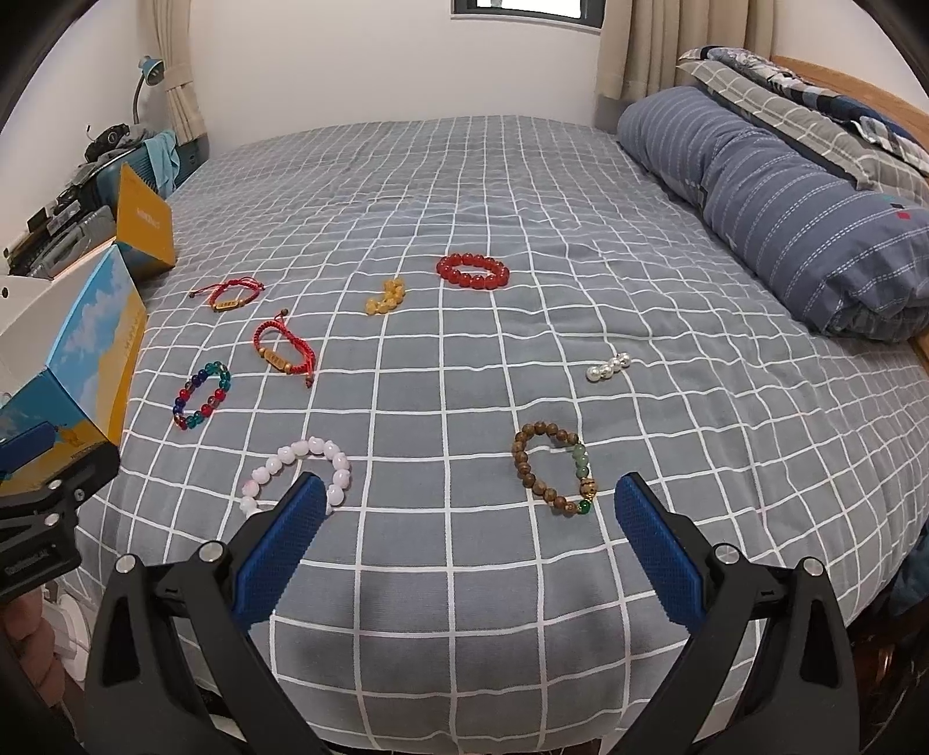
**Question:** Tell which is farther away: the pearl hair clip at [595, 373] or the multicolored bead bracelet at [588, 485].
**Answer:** the pearl hair clip

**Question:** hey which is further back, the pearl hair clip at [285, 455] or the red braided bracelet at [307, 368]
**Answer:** the red braided bracelet

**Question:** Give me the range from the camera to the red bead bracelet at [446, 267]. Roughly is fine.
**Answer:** approx. 369 millimeters

